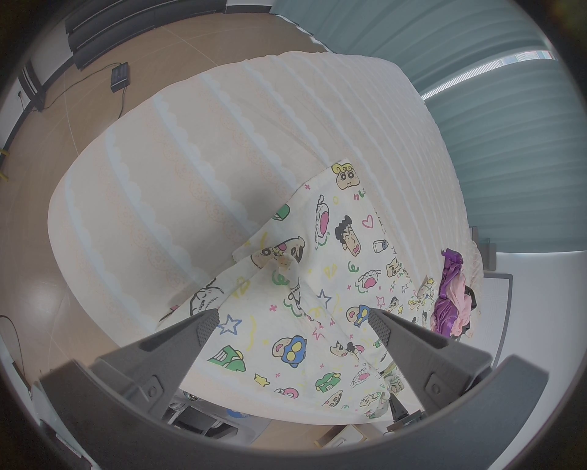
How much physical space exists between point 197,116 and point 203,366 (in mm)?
292

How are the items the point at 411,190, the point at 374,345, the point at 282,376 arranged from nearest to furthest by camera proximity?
the point at 282,376 < the point at 374,345 < the point at 411,190

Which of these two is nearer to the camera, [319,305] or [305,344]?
[305,344]

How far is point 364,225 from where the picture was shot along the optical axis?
247mm

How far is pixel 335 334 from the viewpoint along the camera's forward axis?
20.1 cm

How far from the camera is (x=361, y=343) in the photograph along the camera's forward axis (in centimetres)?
23.5

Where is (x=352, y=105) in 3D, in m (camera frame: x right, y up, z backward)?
(0.129, 0.279, -0.271)

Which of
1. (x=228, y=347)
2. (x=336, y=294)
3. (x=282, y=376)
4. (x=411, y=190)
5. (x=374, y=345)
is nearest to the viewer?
(x=228, y=347)

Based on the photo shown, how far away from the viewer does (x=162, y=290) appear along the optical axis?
127mm

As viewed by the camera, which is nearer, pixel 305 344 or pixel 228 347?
pixel 228 347

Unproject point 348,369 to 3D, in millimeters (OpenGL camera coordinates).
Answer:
(93, -224, -208)

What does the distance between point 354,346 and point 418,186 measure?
440 mm

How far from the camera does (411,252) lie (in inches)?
12.73

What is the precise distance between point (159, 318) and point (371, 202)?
345 millimetres

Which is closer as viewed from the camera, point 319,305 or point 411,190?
point 319,305

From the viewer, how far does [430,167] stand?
0.441m

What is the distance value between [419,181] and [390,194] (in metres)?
0.198

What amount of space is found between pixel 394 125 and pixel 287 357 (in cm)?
57.3

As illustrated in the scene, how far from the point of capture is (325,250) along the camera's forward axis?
213 mm

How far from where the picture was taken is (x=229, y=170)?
0.165m

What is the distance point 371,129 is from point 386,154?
6.5 cm

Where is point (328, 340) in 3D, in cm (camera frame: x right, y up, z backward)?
(5.0, -14.4, -19.1)

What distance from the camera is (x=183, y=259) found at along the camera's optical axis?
0.458 feet
